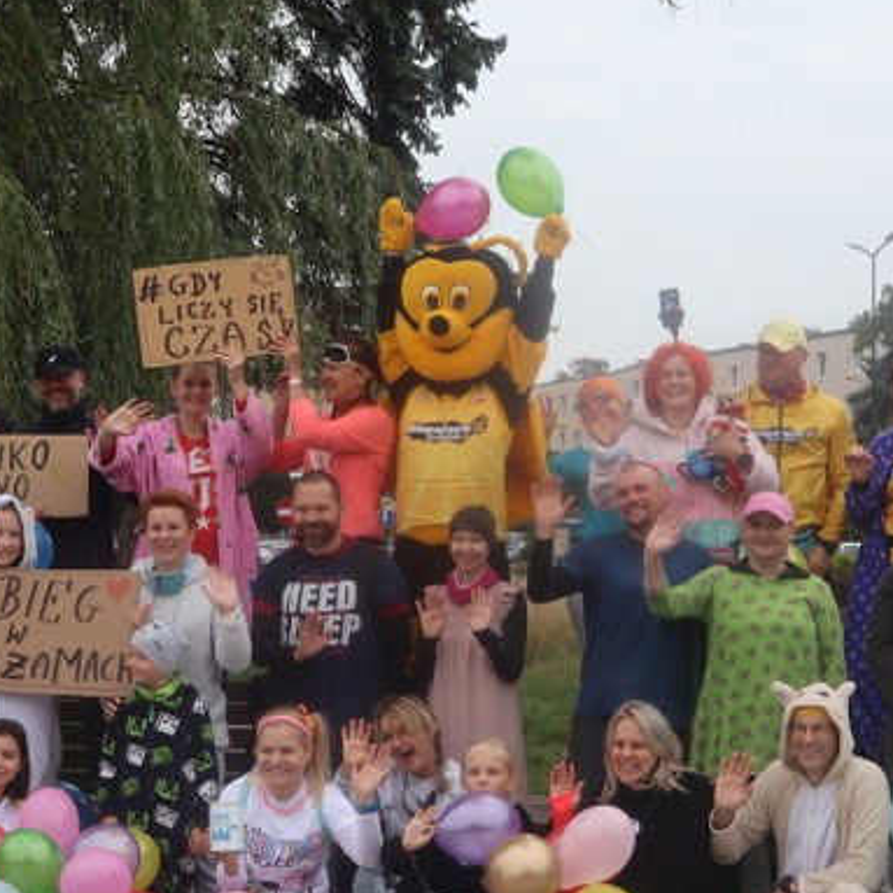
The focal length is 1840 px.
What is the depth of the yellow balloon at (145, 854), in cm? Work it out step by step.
Edge pixels: (140, 830), (145, 890)
True span ≈ 18.8 cm
Span in pixels = √((145 - 140)² + (890 - 830)²) = 60 px
Depth = focal length · true span / span in pixels = 1840 · 18.8 / 60 = 576.5 cm
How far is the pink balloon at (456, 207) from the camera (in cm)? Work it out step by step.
Edge pixels: (414, 210), (491, 210)
True span ≈ 29.4 cm
Span in pixels = 491 - 414 = 77 px
Depth = focal length · true span / span in pixels = 1840 · 29.4 / 77 = 702.5 cm
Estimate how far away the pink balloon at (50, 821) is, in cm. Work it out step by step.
Edge pixels: (21, 804), (79, 837)
True span ≈ 20.5 cm
Span in pixels = √((79 - 21)² + (837 - 804)²) = 67 px
Depth = focal length · true span / span in pixels = 1840 · 20.5 / 67 = 563.0 cm
